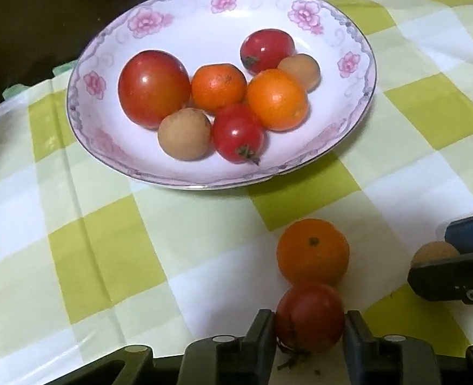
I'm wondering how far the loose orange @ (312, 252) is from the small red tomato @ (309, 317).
around 3.6 centimetres
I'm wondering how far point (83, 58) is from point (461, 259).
around 24.4 centimetres
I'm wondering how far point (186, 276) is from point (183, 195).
around 4.7 centimetres
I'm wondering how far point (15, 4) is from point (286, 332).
around 28.2 centimetres
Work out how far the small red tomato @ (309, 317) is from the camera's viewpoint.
around 14.3 centimetres
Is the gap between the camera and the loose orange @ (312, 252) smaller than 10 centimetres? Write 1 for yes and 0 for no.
0
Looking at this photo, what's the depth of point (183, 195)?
around 22.2 centimetres
